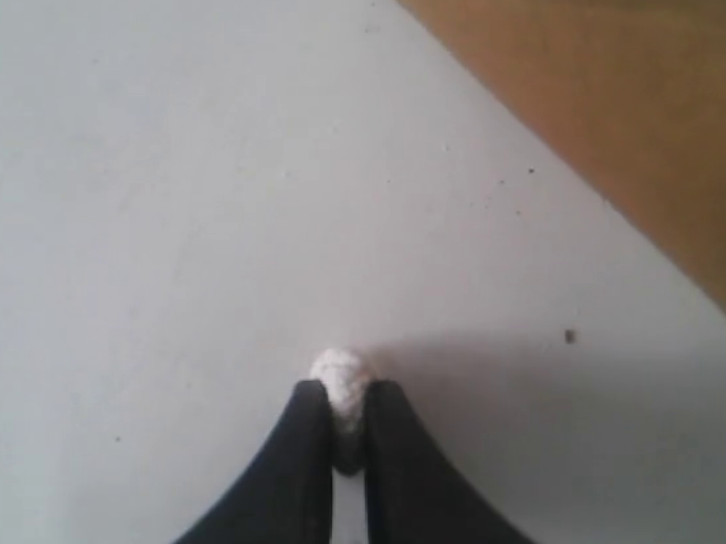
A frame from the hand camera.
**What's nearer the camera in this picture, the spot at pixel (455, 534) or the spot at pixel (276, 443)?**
the spot at pixel (455, 534)

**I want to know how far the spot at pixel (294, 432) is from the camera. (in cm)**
about 9.5 centimetres

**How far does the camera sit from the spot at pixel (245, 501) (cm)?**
about 7.8 centimetres

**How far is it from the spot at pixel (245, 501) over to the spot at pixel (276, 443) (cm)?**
about 1.5 centimetres

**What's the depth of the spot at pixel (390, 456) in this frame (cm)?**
about 8.9 centimetres

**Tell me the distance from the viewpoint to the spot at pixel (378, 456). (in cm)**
about 9.0 centimetres

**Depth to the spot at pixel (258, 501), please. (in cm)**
about 7.8 centimetres

